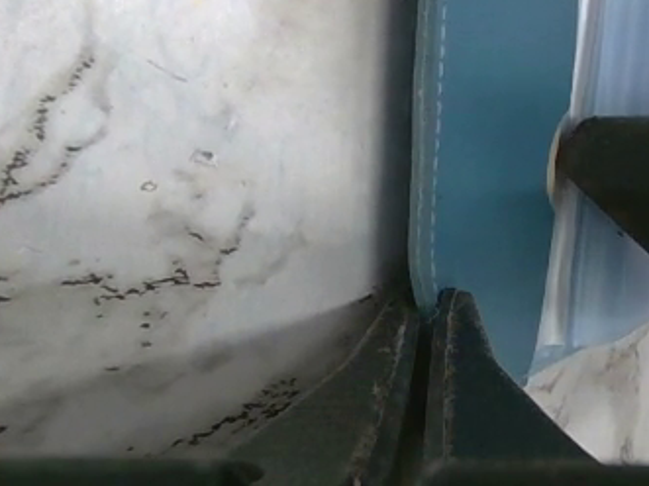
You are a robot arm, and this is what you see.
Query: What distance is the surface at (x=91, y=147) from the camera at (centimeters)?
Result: 10.1 centimeters.
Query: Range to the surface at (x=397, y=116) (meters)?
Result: 0.142 meters.
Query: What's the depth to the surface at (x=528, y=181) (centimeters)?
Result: 16.9 centimeters.
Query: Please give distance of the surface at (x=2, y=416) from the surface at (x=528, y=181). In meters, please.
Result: 0.107 meters.
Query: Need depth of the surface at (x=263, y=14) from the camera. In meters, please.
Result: 0.116 meters.
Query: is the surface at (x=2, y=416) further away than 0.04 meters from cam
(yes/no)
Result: Yes.
